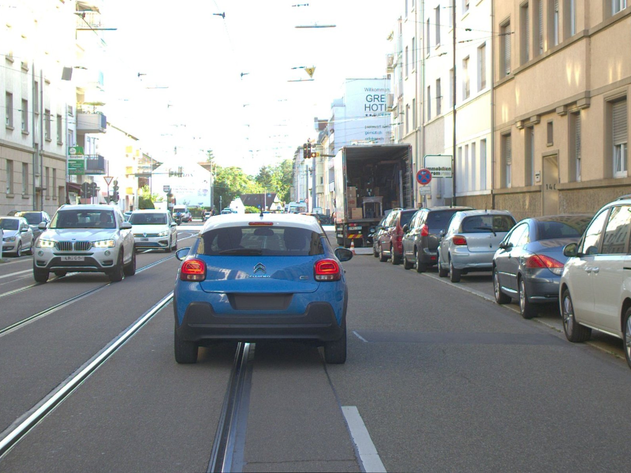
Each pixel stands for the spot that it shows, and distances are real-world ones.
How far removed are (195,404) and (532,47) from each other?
100 feet

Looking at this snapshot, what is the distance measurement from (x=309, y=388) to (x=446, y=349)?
12.6 ft

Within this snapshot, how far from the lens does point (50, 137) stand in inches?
2876

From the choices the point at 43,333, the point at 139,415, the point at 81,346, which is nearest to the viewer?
the point at 139,415

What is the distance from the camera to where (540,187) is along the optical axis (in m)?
39.5

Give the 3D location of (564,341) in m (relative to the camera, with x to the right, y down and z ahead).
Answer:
(3.02, 1.27, 16.46)

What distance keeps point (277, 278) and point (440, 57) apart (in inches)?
2035

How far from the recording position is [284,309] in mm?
12423

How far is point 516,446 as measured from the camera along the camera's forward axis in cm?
917

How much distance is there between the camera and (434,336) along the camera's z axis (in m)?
16.7

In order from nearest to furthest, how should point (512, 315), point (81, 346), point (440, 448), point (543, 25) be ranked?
point (440, 448), point (81, 346), point (512, 315), point (543, 25)

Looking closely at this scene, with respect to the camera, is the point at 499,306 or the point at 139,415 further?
the point at 499,306

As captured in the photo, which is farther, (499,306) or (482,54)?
(482,54)

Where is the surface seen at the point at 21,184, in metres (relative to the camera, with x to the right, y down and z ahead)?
(-14.39, -2.53, 65.92)

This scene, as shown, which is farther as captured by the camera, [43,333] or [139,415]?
[43,333]

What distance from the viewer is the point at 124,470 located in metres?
8.06

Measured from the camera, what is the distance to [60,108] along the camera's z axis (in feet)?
250

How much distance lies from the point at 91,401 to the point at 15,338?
5529 mm

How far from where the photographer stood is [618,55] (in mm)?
29988

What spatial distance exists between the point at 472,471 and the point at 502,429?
5.32 ft

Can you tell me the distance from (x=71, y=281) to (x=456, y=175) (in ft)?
92.9

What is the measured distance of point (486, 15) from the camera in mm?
49481

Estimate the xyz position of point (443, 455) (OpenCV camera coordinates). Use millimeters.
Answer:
(821, 1396, 8704)
